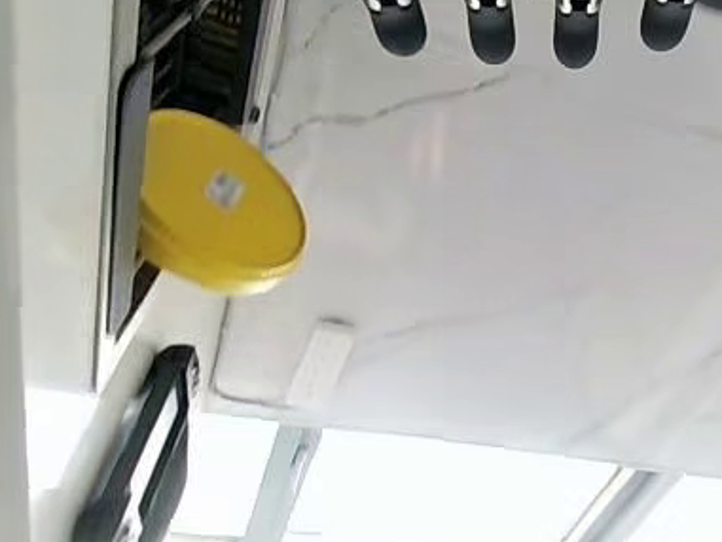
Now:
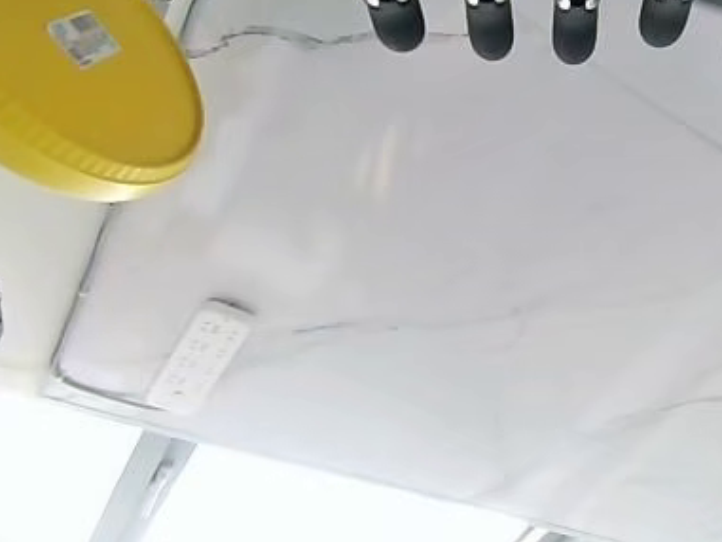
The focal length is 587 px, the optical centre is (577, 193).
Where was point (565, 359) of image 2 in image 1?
[609, 327]
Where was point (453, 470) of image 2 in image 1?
[534, 427]
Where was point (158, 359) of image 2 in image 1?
[288, 370]
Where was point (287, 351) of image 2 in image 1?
[384, 351]
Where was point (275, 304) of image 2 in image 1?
[369, 316]
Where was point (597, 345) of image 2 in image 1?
[634, 313]
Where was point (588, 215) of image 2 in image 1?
[605, 210]
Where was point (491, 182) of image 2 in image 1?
[520, 197]
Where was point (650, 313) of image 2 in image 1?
[674, 281]
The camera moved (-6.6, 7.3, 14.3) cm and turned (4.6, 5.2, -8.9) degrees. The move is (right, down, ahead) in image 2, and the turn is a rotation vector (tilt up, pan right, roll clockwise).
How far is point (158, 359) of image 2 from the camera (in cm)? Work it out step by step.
In image 1: (288, 370)
Lens distortion: small
Without the rotation = (288, 370) rotated by (-4.6, -5.2, 8.9) degrees = (180, 378)
Disparity in x = 180 - 158 = 22 px
Pixels from centre = 180 - 577 = -397 px
Depth = (focal length × move right - pixels from centre × move ahead) / disparity = (587 × (-6.6) - (-397) × 14.3) / 22 = (-3874.2 - (-5677.1)) / 22 = 1802.9 / 22 = 82.0 cm
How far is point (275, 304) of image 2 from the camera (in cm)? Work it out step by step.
In image 1: (369, 316)
Lens distortion: small
Without the rotation = (369, 316) rotated by (-4.6, -5.2, 8.9) degrees = (281, 332)
Disparity in y = 332 - 304 = 28 px
Pixels from centre = 332 - 193 = 139 px
Depth = (focal length × move down - pixels from centre × move ahead) / disparity = (587 × 7.3 - 139 × 14.3) / 28 = (4285.1 - 1987.7) / 28 = 2297.4 / 28 = 82.0 cm
